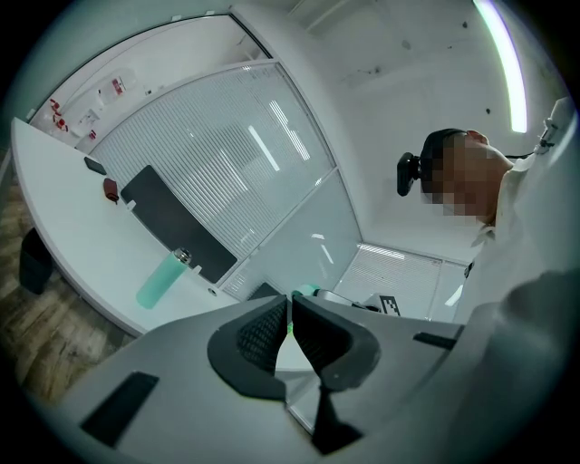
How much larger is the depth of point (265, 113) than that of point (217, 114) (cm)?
19.1

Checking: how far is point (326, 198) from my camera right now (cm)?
139.1

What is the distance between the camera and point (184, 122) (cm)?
58.8

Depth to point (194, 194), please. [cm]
71.9

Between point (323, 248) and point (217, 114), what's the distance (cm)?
152.5

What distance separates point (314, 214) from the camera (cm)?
131.9

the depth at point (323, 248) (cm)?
147.3

